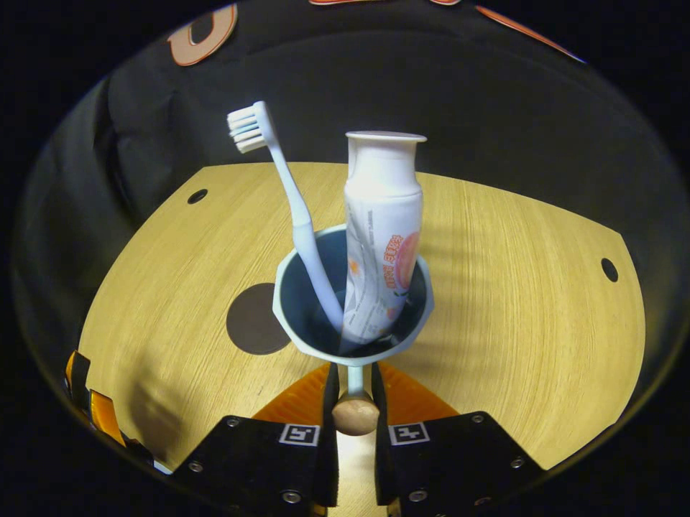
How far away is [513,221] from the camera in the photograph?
292mm

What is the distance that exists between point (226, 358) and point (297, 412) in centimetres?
18.9

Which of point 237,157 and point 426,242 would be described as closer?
point 426,242

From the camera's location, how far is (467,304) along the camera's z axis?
0.745ft

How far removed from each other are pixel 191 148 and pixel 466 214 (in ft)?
2.40

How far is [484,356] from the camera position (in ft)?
0.61

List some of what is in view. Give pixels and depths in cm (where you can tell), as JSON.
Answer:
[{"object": "light blue toothbrush", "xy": [292, 201]}, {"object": "pale blue cup", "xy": [313, 326]}, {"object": "coaster", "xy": [255, 317], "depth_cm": 24.1}, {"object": "white toothpaste tube", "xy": [384, 237]}]

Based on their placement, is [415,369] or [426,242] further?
[426,242]

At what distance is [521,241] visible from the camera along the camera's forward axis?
0.877 ft

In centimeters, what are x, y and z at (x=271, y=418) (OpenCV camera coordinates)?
(-3.0, 7.3, 6.7)

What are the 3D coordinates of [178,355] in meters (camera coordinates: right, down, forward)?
(-0.219, 0.141, 0.216)

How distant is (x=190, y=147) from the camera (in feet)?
1.61

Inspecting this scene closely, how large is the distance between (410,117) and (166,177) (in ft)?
2.53

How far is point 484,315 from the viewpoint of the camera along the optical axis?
0.706ft

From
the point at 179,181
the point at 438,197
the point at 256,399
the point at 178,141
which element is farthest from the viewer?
the point at 179,181

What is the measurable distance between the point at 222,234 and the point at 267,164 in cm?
23.4

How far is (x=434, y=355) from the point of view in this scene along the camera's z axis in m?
0.20

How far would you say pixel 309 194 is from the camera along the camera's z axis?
36.9 centimetres
